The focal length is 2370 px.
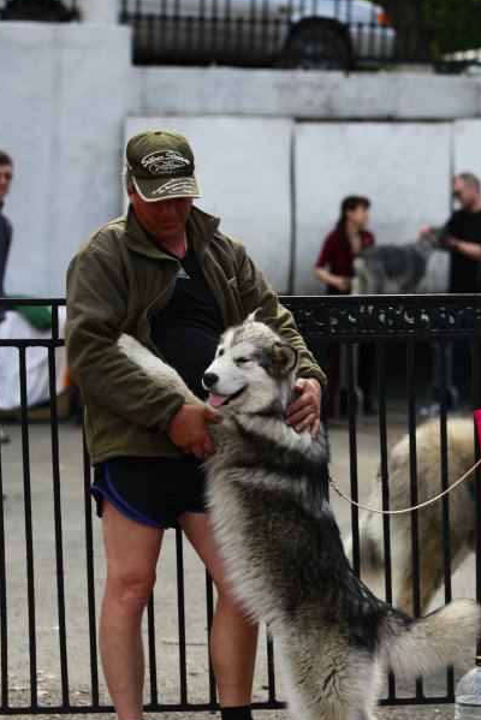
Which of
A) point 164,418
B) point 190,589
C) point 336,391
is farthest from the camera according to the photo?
point 336,391

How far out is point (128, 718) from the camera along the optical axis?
25.6 ft

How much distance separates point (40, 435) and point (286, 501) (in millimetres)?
13381

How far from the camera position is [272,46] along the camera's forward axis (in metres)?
27.8

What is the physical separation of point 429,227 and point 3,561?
16225 millimetres

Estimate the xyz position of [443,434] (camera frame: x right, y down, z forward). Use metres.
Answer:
(0.76, 0.28, 8.85)

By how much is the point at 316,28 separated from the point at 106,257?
20847mm

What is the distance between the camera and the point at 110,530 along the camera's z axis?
770 centimetres

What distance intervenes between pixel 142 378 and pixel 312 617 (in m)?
0.93

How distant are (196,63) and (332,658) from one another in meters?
20.6

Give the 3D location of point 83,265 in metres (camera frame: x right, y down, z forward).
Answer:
(-0.50, -0.30, 7.49)

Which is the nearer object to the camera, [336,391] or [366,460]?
[366,460]

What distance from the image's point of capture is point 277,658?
25.3 feet

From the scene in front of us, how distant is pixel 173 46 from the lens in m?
26.2

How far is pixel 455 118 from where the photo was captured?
83.8 ft

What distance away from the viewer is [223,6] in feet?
93.3

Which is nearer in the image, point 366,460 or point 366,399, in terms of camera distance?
point 366,460

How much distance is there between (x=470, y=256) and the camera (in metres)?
22.5

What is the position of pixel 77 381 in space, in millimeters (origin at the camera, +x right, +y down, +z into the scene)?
(-514, 68, 7463)

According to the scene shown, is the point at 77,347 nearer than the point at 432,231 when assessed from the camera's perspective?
Yes

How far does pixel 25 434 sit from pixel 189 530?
80 cm

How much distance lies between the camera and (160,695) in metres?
9.75

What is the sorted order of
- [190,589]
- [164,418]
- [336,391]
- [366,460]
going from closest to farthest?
[164,418], [190,589], [366,460], [336,391]
